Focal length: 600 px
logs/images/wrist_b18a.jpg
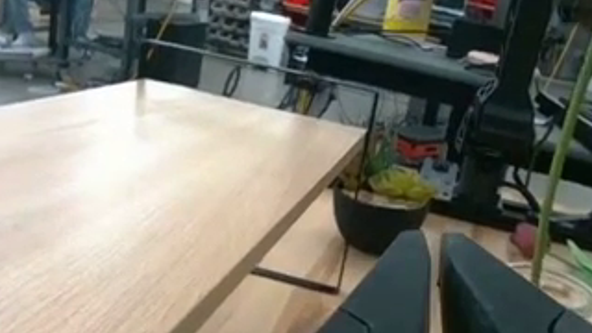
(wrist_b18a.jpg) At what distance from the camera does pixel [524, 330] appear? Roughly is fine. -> 66 mm
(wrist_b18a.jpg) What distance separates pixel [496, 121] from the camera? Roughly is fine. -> 690 mm
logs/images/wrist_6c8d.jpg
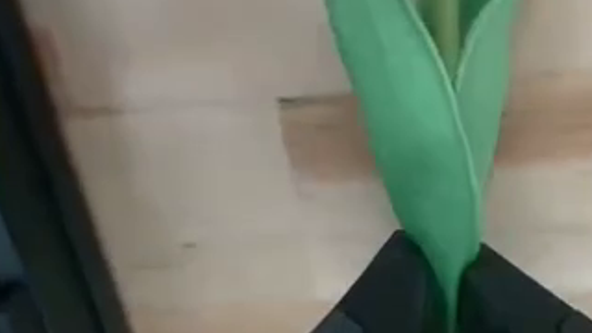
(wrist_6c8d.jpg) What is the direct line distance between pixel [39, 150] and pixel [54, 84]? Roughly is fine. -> 13 mm
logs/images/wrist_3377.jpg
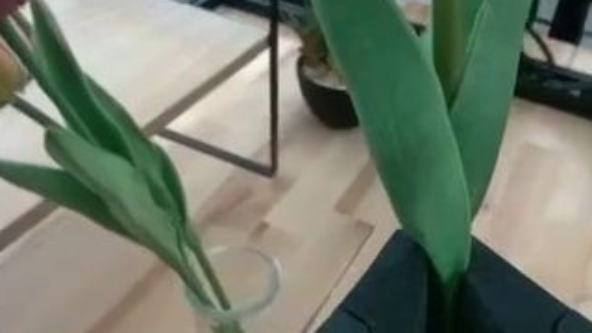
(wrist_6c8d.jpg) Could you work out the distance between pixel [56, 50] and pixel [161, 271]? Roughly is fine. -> 50 mm
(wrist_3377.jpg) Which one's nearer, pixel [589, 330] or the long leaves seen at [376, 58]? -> pixel [589, 330]
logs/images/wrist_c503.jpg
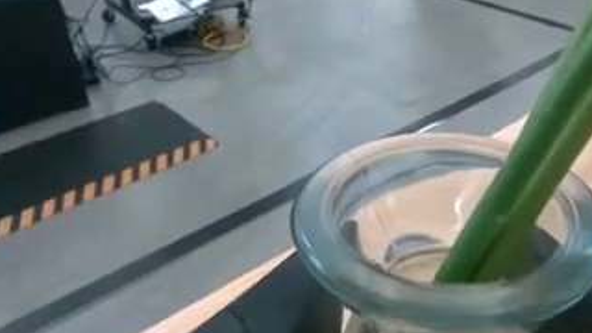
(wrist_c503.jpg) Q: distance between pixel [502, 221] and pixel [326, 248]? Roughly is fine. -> 23 mm
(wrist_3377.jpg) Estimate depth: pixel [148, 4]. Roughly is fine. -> 531 mm
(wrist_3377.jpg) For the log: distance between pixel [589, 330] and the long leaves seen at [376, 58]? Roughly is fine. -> 49 mm
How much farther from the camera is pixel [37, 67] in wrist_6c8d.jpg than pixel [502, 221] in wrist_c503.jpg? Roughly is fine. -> 46 mm
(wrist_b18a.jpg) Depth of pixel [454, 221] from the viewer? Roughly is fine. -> 723 mm
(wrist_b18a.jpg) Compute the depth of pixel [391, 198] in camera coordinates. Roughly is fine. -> 629 mm
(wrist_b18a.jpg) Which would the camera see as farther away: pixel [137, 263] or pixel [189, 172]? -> pixel [189, 172]
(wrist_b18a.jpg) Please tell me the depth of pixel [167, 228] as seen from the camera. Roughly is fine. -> 250 mm
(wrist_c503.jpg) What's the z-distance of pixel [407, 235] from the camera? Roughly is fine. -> 98 mm
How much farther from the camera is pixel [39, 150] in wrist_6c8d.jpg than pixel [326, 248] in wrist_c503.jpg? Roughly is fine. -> 42 mm
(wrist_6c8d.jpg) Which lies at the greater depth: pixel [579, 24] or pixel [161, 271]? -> pixel [161, 271]
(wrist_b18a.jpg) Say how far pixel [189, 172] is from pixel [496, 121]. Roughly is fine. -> 479 mm
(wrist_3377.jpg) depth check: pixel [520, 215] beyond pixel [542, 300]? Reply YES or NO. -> YES
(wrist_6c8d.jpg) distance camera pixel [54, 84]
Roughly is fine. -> 122 mm
